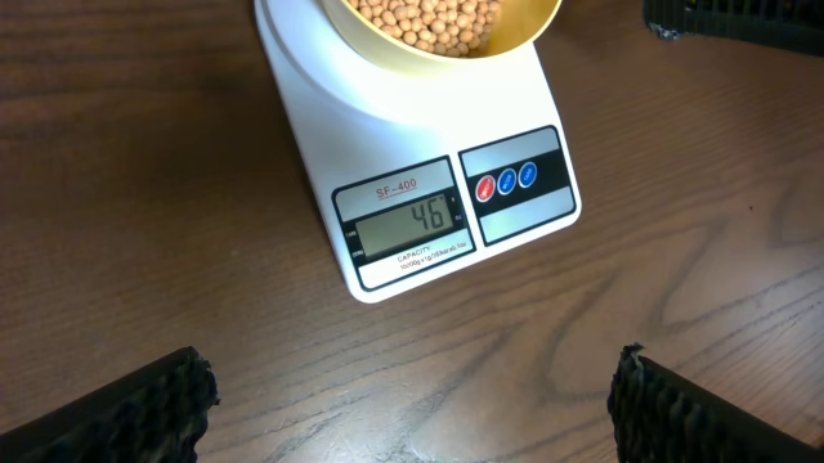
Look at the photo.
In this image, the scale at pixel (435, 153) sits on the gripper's right.
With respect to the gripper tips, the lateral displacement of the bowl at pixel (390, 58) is 0.4 inches left.
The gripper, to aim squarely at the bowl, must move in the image up.
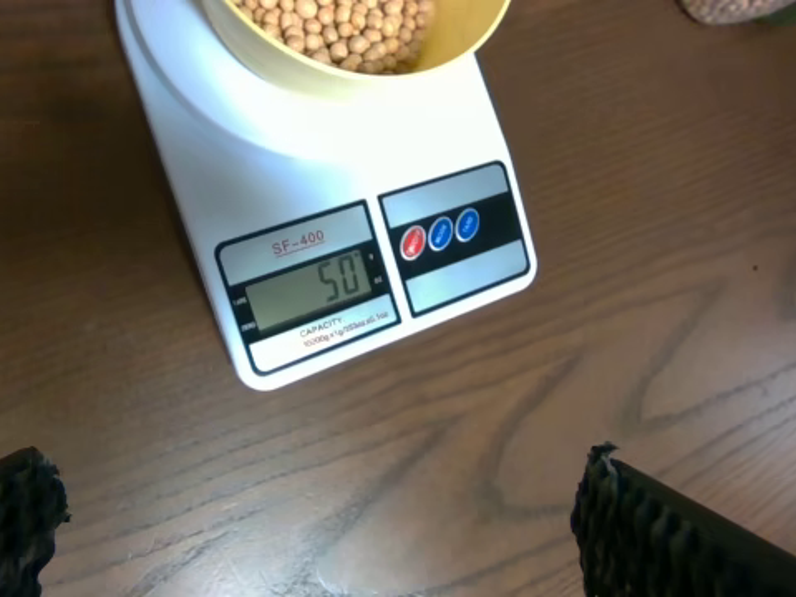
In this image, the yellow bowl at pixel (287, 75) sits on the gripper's left.
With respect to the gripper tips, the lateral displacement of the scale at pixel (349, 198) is 0.4 inches right.
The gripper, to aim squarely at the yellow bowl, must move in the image up.
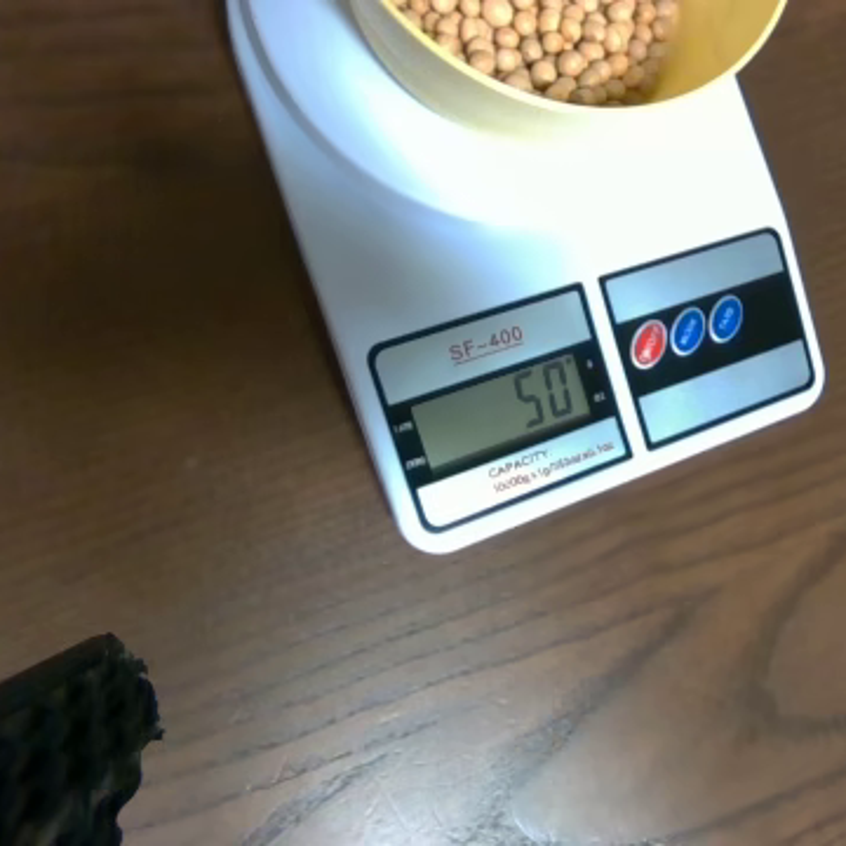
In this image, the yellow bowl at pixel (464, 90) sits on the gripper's left.
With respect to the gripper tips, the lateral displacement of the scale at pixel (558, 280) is 0.4 inches right.
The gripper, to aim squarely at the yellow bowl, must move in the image up.
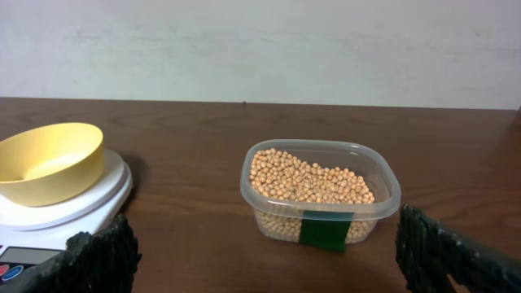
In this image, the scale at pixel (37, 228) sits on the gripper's left.
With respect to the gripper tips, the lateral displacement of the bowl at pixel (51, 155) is 10.5 inches left.
